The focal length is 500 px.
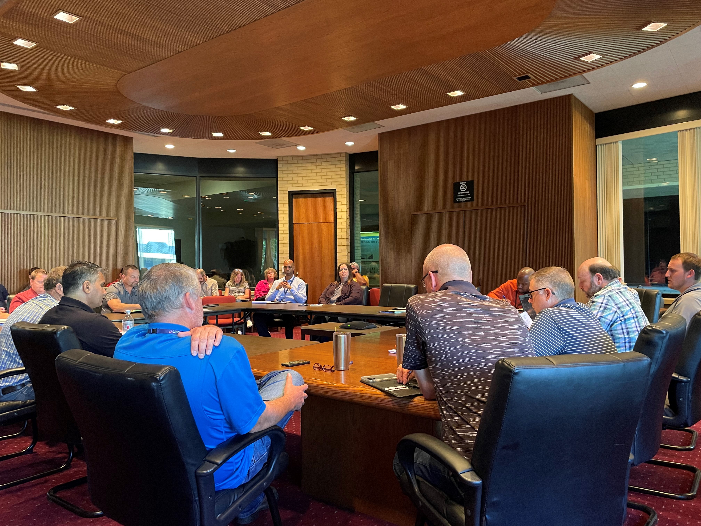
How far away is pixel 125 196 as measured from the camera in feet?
31.6

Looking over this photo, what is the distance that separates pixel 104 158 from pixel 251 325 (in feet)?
13.5

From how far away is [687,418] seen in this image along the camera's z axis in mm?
2688

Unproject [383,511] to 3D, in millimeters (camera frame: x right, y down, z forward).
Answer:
(159, 1179, 2383)

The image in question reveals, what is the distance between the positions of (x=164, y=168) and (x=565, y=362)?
1094 cm

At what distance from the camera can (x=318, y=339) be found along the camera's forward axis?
5992 millimetres

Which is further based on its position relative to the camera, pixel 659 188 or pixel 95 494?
pixel 659 188

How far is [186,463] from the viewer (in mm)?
1452

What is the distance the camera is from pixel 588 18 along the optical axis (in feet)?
13.2

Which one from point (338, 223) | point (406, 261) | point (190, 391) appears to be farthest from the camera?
point (338, 223)

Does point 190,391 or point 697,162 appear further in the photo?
point 697,162

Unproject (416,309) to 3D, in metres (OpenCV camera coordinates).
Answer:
(0.24, 0.17, 1.83)

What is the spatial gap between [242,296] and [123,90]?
488 centimetres

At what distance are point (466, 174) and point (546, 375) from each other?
299 inches

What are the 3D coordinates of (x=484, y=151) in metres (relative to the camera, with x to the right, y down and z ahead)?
(2.22, -1.84, 8.29)

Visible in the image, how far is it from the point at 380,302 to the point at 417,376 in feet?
16.4

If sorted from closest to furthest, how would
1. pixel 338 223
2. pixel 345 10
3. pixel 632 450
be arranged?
pixel 632 450 < pixel 345 10 < pixel 338 223

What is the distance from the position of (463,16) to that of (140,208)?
29.1 feet

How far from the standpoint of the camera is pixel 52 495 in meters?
2.61

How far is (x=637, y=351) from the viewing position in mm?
1876

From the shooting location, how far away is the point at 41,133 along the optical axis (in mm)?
8492

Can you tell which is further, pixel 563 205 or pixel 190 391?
pixel 563 205

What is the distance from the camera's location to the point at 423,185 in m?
8.99
